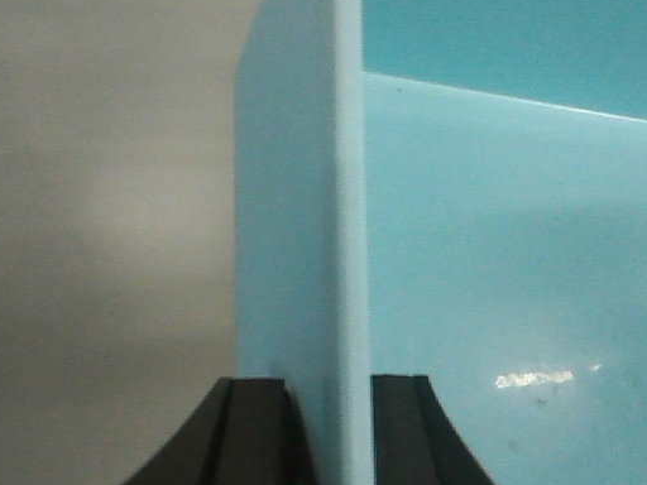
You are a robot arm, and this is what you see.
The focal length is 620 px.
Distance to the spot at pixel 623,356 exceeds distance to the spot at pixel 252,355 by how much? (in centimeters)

6.7 cm

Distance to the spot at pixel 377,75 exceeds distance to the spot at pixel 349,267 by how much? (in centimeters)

13.5 cm

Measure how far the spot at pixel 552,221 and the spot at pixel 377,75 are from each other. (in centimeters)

8.2 cm

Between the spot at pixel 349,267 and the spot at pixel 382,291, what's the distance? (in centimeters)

11.4 cm

